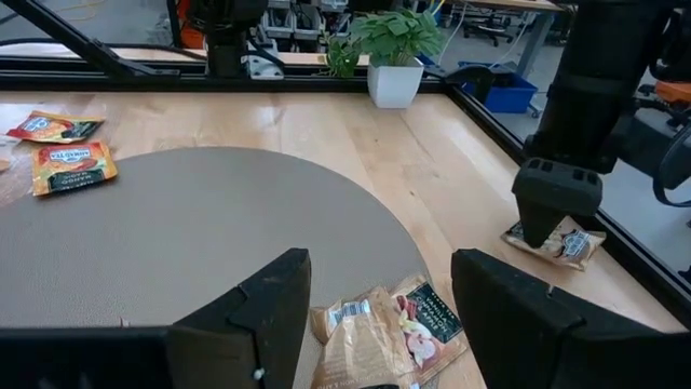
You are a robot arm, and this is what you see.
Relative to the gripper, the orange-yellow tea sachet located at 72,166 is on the left.
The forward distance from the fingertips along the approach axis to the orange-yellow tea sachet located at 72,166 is 23 cm.
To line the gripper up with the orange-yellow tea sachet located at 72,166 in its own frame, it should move 28 cm to the left and 4 cm down.
